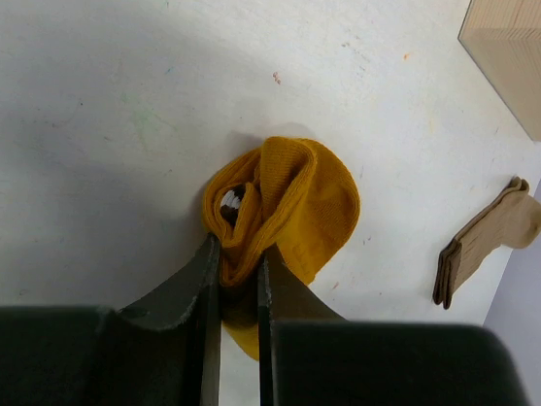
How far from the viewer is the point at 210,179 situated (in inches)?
6.16

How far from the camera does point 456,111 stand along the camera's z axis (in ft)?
0.99

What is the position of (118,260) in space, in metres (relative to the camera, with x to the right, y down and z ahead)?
(-0.056, 0.021, 0.139)

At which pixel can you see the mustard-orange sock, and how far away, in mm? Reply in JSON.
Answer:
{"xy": [295, 191], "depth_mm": 136}

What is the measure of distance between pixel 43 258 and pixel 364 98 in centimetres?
17.4

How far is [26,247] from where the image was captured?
0.379ft

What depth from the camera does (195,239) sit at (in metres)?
0.16

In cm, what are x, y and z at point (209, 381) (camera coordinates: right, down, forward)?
(-1.5, 4.4, 9.3)

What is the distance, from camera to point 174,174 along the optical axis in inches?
5.67

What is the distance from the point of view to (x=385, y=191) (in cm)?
26.3

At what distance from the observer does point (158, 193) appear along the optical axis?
14.2cm

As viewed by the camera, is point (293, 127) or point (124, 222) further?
point (293, 127)

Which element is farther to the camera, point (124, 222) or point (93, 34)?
point (124, 222)

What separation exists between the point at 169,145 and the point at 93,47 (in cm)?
4.1

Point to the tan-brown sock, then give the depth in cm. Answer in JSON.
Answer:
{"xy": [490, 240], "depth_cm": 46.1}

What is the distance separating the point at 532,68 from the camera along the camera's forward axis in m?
0.28

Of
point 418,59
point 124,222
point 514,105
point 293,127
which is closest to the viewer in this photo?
point 124,222

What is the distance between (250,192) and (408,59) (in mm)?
153

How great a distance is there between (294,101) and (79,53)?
0.10m
